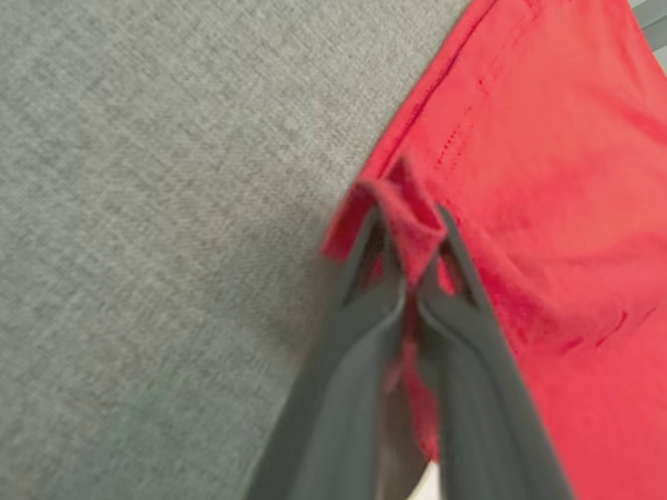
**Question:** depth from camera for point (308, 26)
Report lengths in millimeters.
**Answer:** 131 mm

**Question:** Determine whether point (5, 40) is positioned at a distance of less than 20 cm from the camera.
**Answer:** yes

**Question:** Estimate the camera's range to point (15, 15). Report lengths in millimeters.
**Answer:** 93 mm

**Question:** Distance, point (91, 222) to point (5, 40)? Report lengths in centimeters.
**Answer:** 3 cm

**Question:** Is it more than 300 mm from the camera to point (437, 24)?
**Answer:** no

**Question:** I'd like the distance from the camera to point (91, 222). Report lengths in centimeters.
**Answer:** 10 cm

